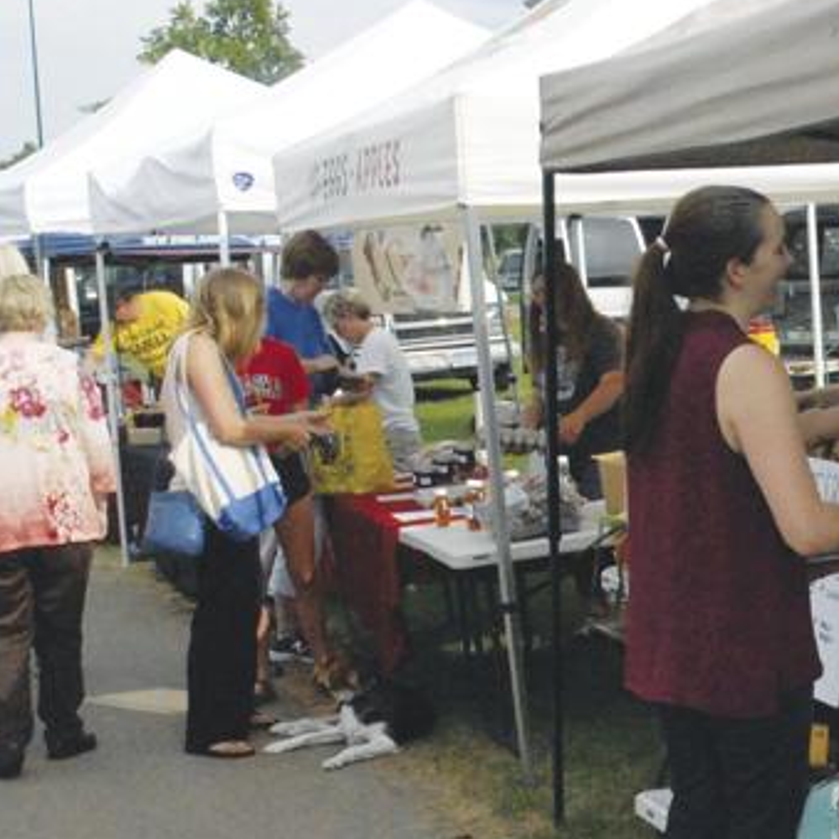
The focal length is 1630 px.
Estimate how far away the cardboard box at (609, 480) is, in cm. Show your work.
Endpoints: (608, 452), (620, 517)
Real size ≈ 22.6 cm
Size in the image = √((620 − 608)² + (517 − 452)²) = 66 px
Distance = focal length × real size ÷ size in the image = 1630 × 22.6 ÷ 66 = 558.2 cm
